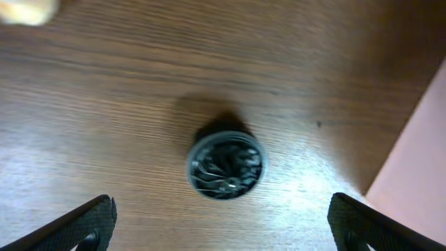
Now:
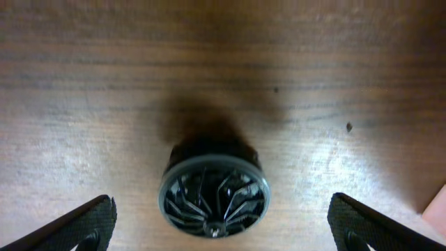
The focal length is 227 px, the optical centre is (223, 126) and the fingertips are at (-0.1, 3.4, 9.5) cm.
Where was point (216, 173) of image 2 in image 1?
[233, 144]
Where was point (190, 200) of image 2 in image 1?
[215, 163]
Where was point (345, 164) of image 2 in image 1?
[315, 153]
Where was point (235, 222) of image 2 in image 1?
[244, 184]
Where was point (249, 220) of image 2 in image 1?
[253, 183]
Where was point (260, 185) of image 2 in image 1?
[261, 157]
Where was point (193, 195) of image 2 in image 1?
[217, 160]
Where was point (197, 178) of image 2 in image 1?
[220, 148]
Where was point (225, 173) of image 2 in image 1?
[239, 145]
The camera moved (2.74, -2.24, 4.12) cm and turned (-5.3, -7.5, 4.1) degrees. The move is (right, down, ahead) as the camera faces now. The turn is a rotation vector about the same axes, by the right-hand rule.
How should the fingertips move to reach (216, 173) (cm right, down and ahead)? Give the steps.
Match in image 1: (233, 144)
Lens distortion: small
With the camera's turn undone = (233, 144) rotated by (5.3, 7.5, -4.1) degrees = (264, 121)
Shift in y = 121 - 173 = -52 px
Pixels from centre = 121 - 126 = -5 px
Depth = (focal length × move down - pixels from centre × move ahead) / shift = (227 × (-2.24) - (-5) × 4.12) / (-52) = (-508.48 - (-20.6)) / (-52) = -487.88 / (-52) = 9.4 cm
Right of the camera = (x - centre x) × depth / focal length = (216 - 223) × 9.4 / 227 = -0.3 cm
Down from the camera = (y - centre y) × depth / focal length = (173 - 126) × 9.4 / 227 = 1.9 cm
From the fingertips = (right, down, depth) - fingertips = (-0.3, 1.9, 9.4) - (-0.1, 3.4, 9.5) = (-0.2, -1.5, -0.1) cm
Between the fingers? maybe
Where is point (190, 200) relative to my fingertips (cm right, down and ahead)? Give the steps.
Match in image 1: (215, 163)
Lens distortion: small
With the camera's turn undone = (215, 163) rotated by (5.3, 7.5, -4.1) degrees = (247, 141)
Shift in y = 141 - 200 = -59 px
Pixels from centre = 141 - 126 = 15 px
Depth = (focal length × move down - pixels from centre × move ahead) / shift = (227 × (-2.24) - 15 × 4.12) / (-59) = (-508.48 - 61.8) / (-59) = -570.28 / (-59) = 9.7 cm
Right of the camera = (x - centre x) × depth / focal length = (190 - 223) × 9.7 / 227 = -1.4 cm
Down from the camera = (y - centre y) × depth / focal length = (200 - 126) × 9.7 / 227 = 3.2 cm
From the fingertips = (right, down, depth) - fingertips = (-1.4, 3.2, 9.7) - (-0.1, 3.4, 9.5) = (-1.3, -0.2, 0.2) cm
Between the fingers? yes
